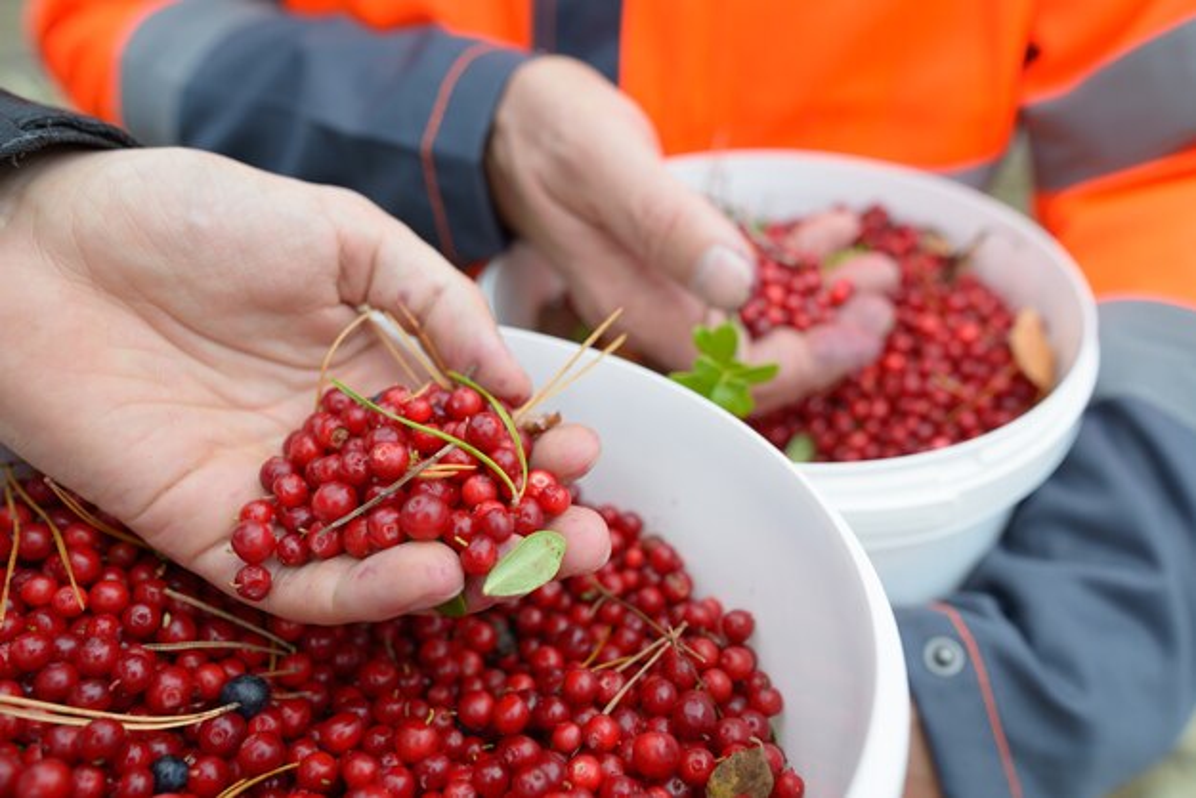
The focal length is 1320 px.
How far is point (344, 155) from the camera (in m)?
0.565
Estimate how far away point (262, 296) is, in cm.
42.9
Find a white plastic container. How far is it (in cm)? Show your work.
Position in the image: (958, 478)
Opposite edges: (734, 157), (1026, 489)
Size in pixels = sqrt((1026 - 734)^2 + (489 - 157)^2) = 442 px
Actual size: about 16.3 cm
Depth = focal length * actual size / size in pixels = 1320 * 16.3 / 442 = 48.7 cm
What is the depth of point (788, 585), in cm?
40.4
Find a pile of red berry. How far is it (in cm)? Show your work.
Position in the image: (396, 483)
Opposite edges: (243, 510), (549, 472)
Size in pixels = sqrt((549 - 243)^2 + (510 - 472)^2) = 308 px
Actual size: about 9.2 cm
Depth = focal length * actual size / size in pixels = 1320 * 9.2 / 308 = 39.4 cm
